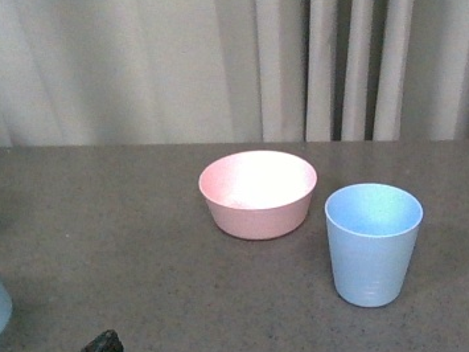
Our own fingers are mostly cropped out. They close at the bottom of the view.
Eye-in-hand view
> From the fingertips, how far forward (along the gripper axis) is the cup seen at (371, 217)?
Approximately 0.322 m.
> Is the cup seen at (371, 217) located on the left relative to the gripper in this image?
No
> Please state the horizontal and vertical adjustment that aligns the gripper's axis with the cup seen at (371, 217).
Right by 0.057 m and down by 0.154 m.
